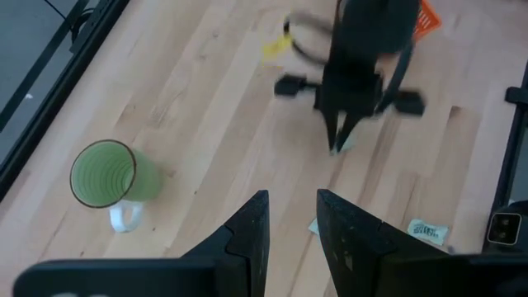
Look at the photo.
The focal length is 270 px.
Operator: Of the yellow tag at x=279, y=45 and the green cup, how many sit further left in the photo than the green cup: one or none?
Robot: none
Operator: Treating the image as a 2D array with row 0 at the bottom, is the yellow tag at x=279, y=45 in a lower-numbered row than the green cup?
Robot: no
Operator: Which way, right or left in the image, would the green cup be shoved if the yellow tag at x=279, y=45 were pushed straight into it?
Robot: left
